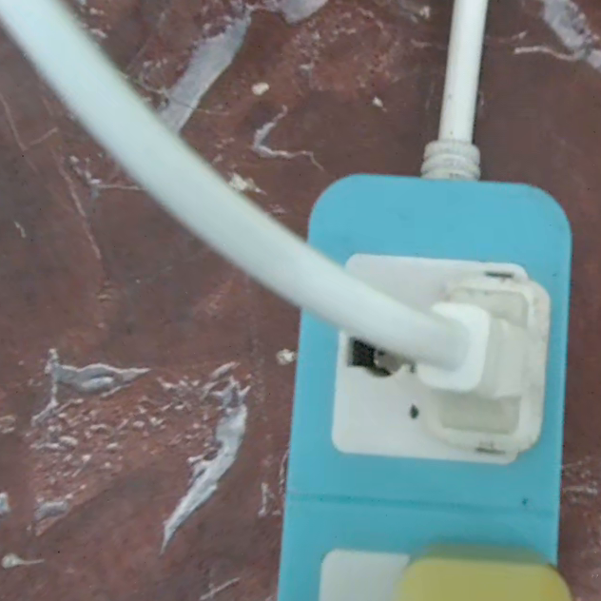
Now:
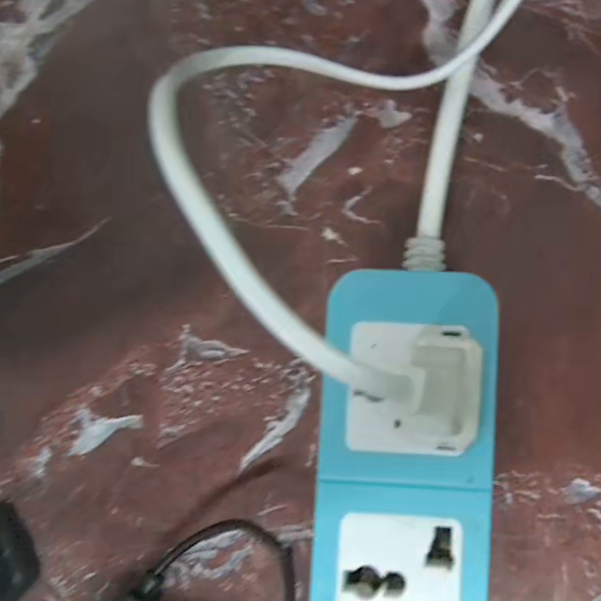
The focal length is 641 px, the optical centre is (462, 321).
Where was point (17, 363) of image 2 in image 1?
out of view
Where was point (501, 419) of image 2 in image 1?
hidden
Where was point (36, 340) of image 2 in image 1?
out of view
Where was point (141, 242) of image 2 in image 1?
out of view
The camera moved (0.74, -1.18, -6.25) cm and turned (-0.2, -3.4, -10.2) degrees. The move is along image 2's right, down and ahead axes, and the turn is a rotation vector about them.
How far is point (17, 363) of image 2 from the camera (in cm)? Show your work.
Same point in image 1: out of view, so can't triangulate
Estimated depth ≈ 21.9 cm
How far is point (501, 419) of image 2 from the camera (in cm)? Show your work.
Same point in image 1: hidden, so can't triangulate
Estimated depth ≈ 20.7 cm
